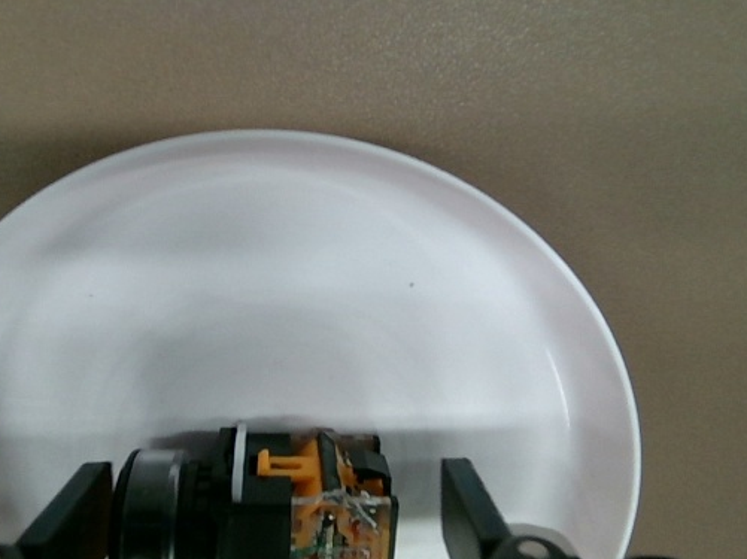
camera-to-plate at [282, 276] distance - 6 inches
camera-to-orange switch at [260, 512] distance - 5 inches
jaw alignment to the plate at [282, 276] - right 0 inches, up 2 inches
